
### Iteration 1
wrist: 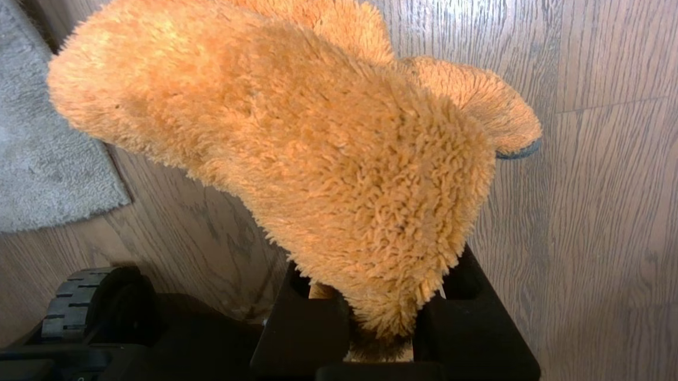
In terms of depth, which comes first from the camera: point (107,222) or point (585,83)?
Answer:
point (585,83)
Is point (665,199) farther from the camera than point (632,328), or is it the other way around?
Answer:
point (632,328)
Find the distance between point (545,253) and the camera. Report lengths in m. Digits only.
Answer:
0.522

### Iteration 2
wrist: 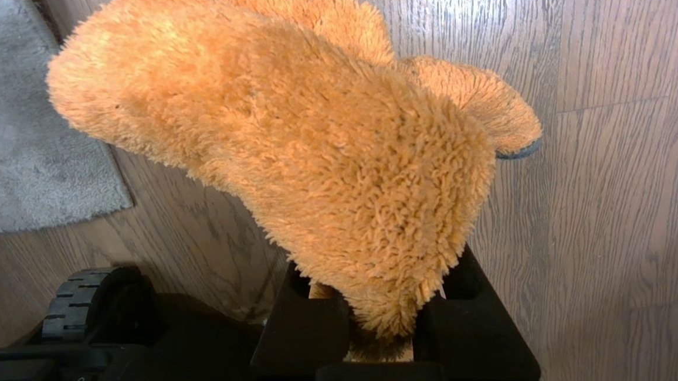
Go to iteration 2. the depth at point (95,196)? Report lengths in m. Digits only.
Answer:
0.462
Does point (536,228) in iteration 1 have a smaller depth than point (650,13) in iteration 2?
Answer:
nope
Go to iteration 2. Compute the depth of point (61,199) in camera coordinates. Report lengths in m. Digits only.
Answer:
0.457
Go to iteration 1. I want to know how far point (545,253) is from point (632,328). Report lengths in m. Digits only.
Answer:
0.223
